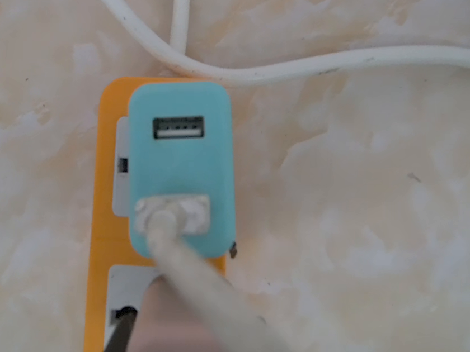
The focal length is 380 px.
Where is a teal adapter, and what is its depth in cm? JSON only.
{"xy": [178, 112], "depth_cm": 10.2}
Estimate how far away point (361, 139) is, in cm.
15.9
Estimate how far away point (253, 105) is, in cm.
16.5
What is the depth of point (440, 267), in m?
0.151
